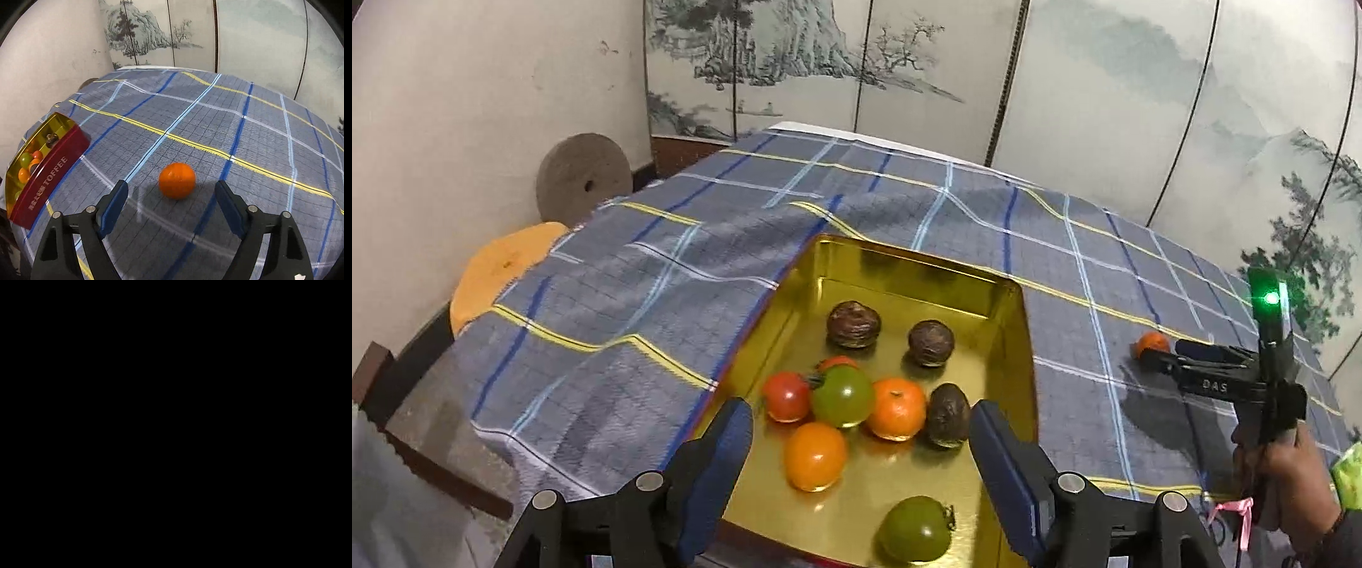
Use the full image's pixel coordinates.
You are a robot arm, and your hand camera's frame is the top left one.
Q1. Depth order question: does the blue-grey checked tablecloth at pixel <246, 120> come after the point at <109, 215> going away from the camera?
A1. Yes

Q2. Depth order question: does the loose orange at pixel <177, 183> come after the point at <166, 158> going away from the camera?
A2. No

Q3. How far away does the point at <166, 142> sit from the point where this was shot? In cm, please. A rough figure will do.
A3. 19 cm

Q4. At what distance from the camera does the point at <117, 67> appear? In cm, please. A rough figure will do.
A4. 141 cm

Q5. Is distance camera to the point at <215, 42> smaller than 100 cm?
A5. Yes

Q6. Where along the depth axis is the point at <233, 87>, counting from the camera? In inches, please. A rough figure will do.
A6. 12 in

